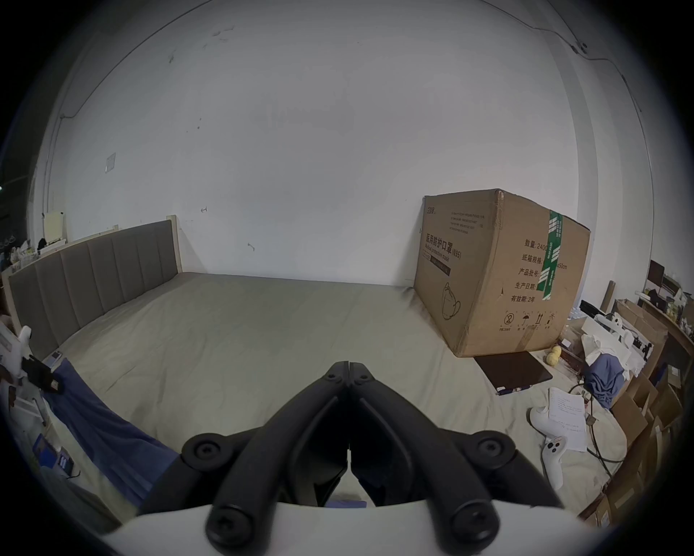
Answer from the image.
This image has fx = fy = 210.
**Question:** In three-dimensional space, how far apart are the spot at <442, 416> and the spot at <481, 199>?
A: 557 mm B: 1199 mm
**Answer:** A: 557 mm

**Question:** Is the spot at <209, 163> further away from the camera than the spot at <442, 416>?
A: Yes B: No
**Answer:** A: Yes

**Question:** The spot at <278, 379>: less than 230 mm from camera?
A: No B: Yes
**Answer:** A: No

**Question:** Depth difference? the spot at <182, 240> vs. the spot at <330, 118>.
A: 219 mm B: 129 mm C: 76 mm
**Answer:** A: 219 mm

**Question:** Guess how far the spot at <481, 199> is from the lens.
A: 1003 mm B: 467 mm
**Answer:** B: 467 mm

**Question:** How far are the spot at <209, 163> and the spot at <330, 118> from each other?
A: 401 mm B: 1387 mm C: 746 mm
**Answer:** C: 746 mm

